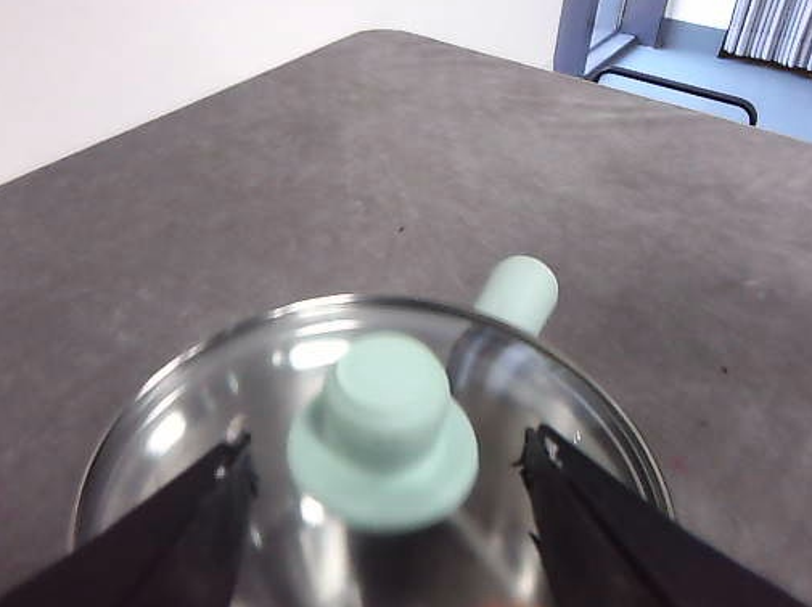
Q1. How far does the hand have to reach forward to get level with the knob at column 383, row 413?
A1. around 3.3 centimetres

